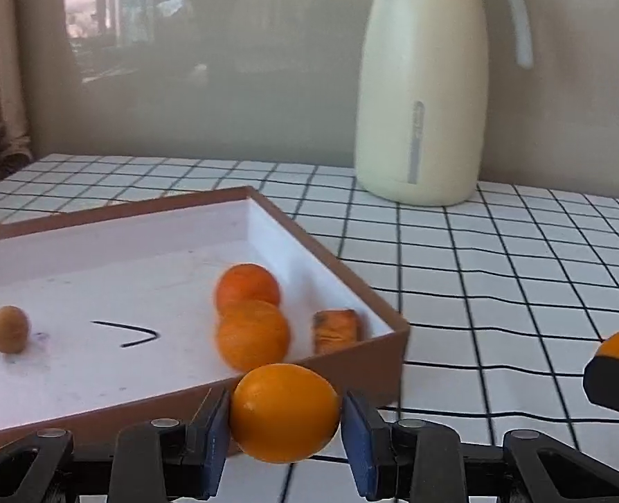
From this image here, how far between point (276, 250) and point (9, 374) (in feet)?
0.655

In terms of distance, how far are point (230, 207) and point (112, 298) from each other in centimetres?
11.9

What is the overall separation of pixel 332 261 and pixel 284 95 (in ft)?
1.227

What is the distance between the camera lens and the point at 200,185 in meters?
0.542

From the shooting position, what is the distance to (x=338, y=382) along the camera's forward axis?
22.7 cm

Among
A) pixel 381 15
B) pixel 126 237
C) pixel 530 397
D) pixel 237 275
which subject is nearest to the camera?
pixel 530 397

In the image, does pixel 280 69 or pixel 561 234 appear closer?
pixel 561 234

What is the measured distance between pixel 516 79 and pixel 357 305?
43.2cm

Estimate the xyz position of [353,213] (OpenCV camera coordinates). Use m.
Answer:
(0.041, -0.035, 0.482)

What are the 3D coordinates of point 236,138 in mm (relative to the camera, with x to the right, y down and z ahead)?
(-93, -144, 649)

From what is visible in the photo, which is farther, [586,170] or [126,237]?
[586,170]

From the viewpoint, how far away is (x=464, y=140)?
484 millimetres

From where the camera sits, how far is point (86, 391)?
0.810 ft

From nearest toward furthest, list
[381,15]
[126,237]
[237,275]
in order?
1. [237,275]
2. [126,237]
3. [381,15]

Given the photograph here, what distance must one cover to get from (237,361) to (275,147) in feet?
1.417

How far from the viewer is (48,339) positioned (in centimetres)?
28.3

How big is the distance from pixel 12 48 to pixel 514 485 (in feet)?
2.540

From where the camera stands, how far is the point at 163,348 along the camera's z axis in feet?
0.933

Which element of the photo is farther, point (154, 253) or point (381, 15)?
point (381, 15)

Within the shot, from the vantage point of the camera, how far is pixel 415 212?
19.48 inches

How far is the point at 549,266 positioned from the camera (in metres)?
0.402

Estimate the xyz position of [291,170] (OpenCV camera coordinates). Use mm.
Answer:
(-20, -92, 590)

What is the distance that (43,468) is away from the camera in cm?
7.5
